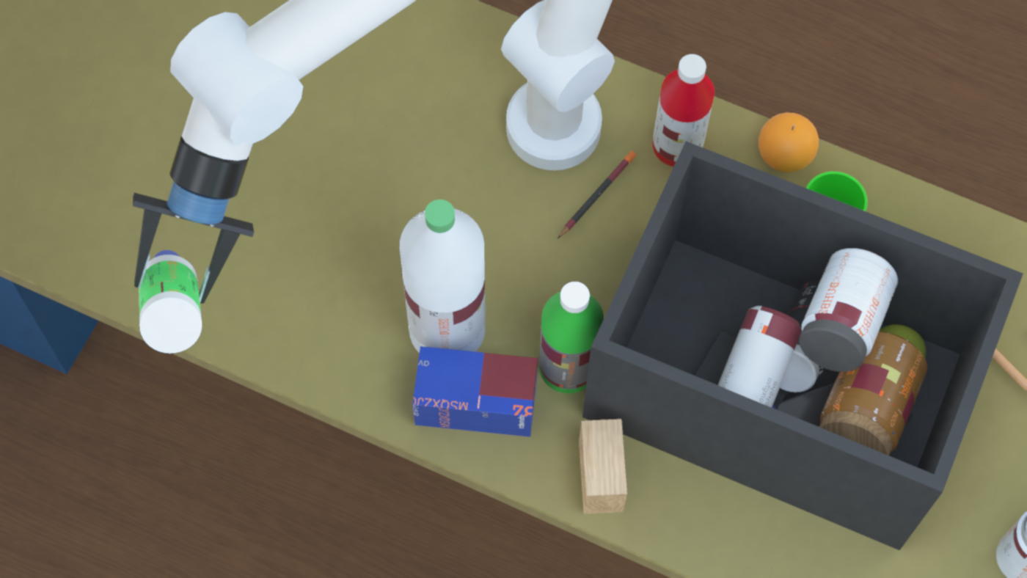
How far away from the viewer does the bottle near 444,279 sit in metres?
It's 1.96m away.

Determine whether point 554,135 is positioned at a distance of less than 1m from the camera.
no

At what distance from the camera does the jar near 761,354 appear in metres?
Depth: 2.01m.

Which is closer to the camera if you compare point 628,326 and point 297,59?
Point 297,59.

